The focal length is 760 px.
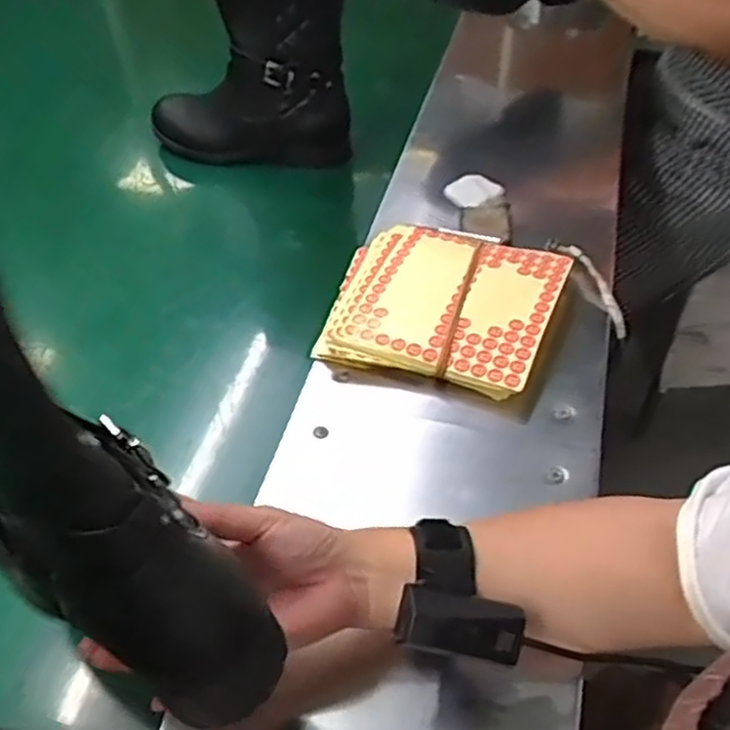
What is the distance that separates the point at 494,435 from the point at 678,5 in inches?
23.82

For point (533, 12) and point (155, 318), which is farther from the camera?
point (533, 12)

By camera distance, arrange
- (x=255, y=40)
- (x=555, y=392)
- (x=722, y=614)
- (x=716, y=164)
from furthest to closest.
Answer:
(x=716, y=164)
(x=255, y=40)
(x=555, y=392)
(x=722, y=614)

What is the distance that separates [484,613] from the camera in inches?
16.39

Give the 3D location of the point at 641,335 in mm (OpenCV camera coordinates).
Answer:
(496, -52, 1357)

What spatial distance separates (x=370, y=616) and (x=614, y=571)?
0.500 ft

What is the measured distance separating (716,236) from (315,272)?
0.629m

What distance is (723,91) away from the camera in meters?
1.064

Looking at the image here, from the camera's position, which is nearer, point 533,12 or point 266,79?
point 266,79

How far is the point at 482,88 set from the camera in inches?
76.60

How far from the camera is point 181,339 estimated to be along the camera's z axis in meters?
0.718

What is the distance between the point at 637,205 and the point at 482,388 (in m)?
0.685

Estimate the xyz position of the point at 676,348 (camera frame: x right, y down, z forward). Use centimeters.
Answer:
(57.6, -3.1, 139.9)

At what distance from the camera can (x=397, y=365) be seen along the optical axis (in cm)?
63.5

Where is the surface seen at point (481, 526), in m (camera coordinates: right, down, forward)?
(0.075, 0.104, 0.486)

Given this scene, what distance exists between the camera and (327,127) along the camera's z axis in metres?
0.885

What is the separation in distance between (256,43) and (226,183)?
0.186 meters

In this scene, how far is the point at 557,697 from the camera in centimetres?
50.6

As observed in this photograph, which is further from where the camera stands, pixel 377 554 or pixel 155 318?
pixel 155 318

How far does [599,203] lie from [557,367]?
1.974 ft

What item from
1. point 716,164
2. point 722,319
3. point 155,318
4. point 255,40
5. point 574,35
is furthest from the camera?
point 574,35

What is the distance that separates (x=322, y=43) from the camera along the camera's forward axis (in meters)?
0.819

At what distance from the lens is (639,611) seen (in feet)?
1.511
